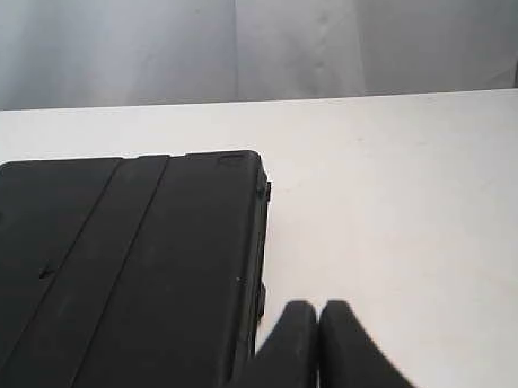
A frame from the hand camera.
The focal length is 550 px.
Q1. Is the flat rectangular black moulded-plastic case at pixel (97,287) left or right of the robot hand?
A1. Left.

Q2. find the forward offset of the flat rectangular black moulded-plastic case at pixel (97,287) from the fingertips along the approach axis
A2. 18.6 cm.

